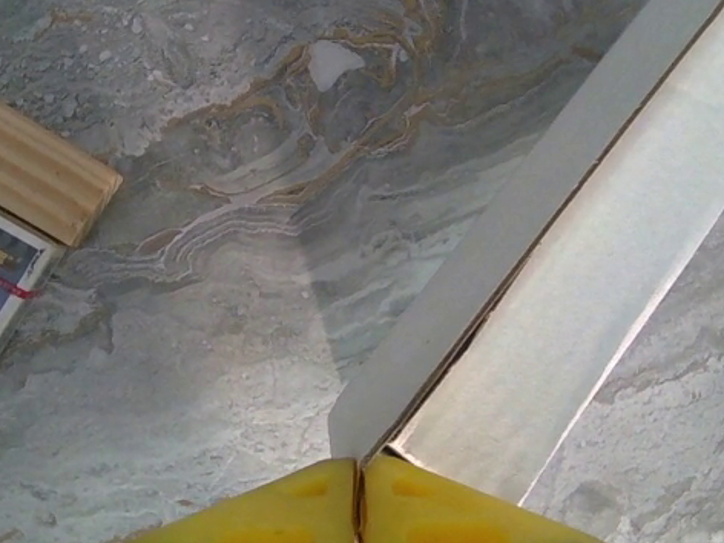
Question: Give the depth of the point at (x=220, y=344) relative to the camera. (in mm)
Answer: 223

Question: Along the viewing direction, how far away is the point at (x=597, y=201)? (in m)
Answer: 0.108

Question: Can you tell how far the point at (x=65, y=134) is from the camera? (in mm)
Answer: 209

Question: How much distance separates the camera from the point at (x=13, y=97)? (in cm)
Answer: 20.4

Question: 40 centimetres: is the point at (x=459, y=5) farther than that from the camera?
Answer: No

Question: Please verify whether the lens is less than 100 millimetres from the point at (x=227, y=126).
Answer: No

